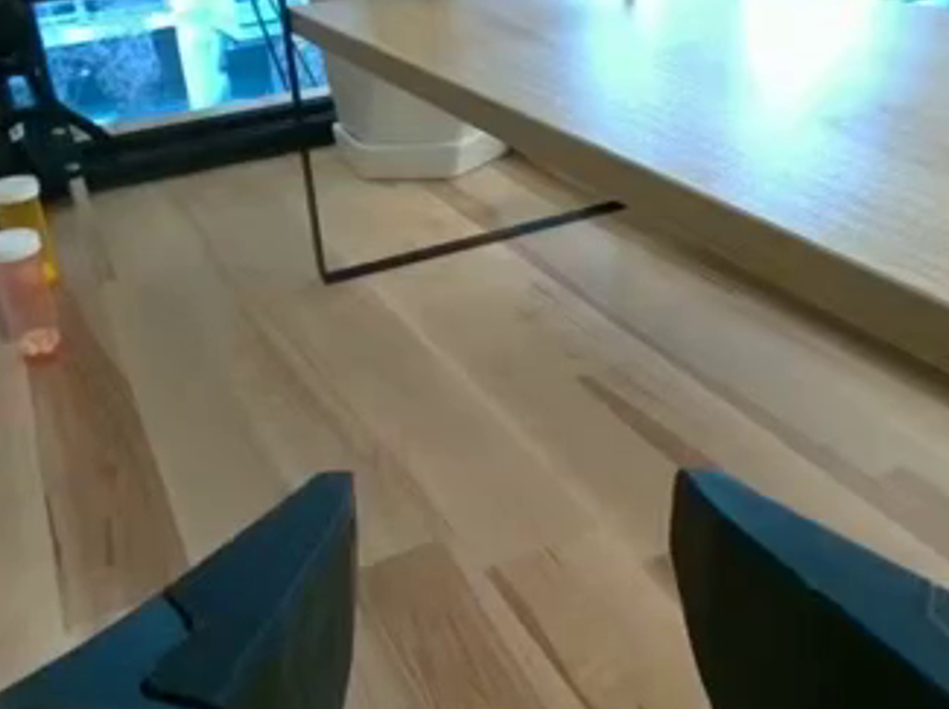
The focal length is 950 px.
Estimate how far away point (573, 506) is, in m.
0.346
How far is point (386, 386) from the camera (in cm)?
42.7
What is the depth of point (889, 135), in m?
0.232
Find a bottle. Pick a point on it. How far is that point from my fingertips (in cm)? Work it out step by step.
Where the fingertips would meet: at (529, 506), depth ≈ 10.9 cm
Bottle: at (7, 246), depth ≈ 44.5 cm
Ahead = object depth - fingertip depth = 44.5 - 10.9 = 33.6 cm
Right of the fingertips ≈ -21.4 cm
Down from the fingertips ≈ -6.5 cm
Straight-line distance = √(ahead² + right² + down²) = √(33.6² + (-21.4)² + (-6.5)²) = 40.4 cm
